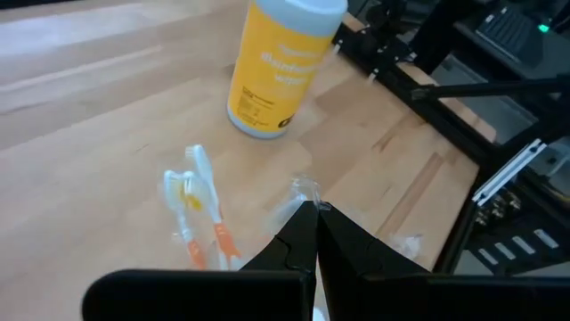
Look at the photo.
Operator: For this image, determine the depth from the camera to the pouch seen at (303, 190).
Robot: 421 mm
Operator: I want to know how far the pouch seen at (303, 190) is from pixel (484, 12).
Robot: 905 mm
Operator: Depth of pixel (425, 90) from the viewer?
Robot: 606 mm
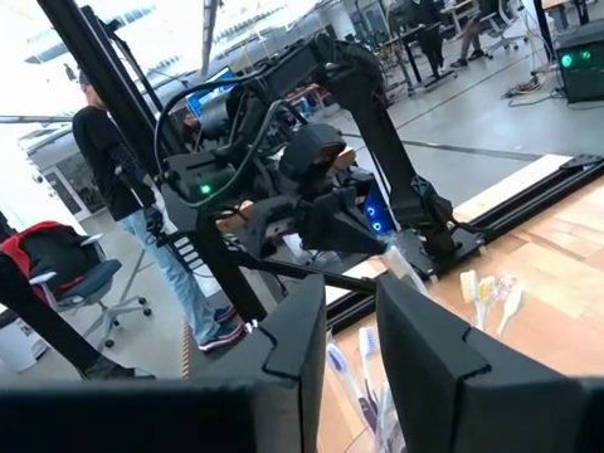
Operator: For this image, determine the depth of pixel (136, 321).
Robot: 3654 mm
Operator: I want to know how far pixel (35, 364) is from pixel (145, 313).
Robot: 1118 mm
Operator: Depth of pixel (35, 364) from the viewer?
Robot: 3774 mm
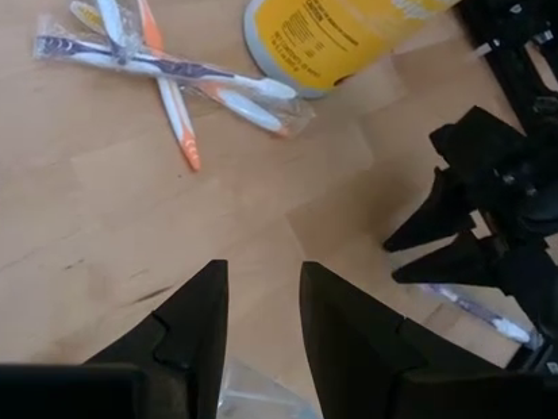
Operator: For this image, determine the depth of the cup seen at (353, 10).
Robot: 297 mm
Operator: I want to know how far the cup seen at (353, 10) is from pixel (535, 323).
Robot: 227 mm
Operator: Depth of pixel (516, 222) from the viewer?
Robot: 313 mm
